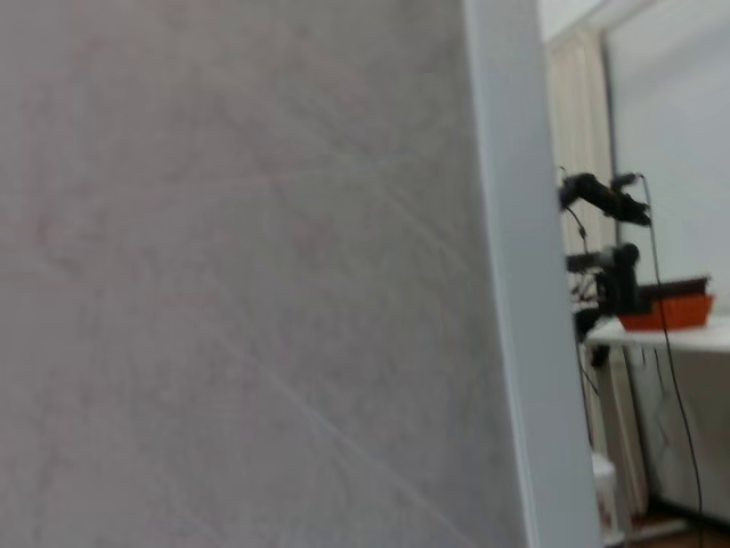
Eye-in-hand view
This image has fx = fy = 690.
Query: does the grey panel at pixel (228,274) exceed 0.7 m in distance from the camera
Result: no
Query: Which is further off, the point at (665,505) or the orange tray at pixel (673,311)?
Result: the point at (665,505)
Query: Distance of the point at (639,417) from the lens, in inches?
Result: about 129.1 in
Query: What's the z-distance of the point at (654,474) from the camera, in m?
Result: about 3.187 m
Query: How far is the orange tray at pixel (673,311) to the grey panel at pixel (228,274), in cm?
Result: about 228.4 cm
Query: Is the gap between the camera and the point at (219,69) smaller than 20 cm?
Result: no
